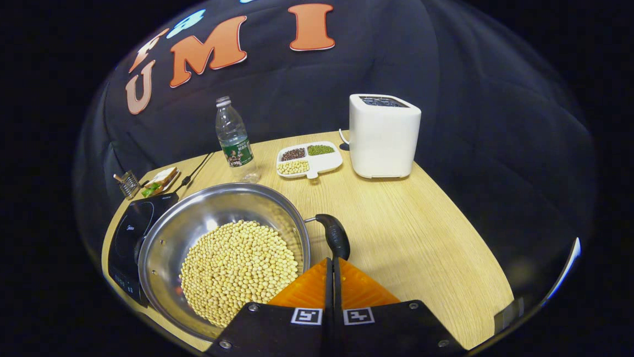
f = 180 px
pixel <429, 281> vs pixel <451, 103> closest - Pixel <429, 281>
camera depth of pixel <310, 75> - 20.9 inches
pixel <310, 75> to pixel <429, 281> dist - 27.6 inches
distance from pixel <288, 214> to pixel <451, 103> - 28.7 inches
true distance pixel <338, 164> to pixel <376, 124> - 5.6 inches
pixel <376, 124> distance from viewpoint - 10.3 inches
